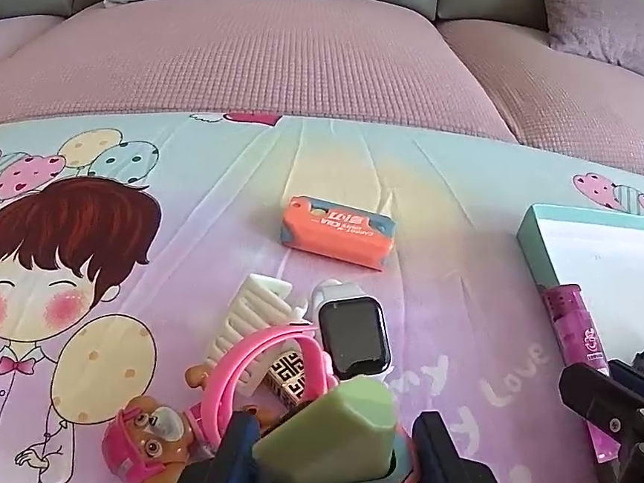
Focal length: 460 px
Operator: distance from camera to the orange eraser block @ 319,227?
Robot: Roughly 27.2 centimetres from the viewpoint.
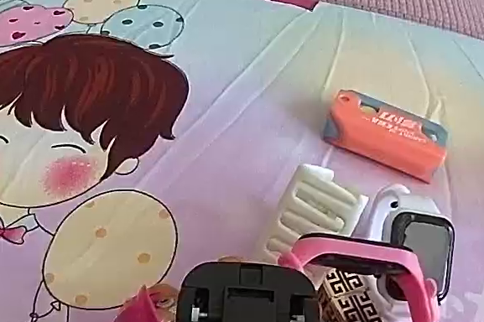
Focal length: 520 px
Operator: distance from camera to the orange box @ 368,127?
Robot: Roughly 27.0 centimetres from the viewpoint.
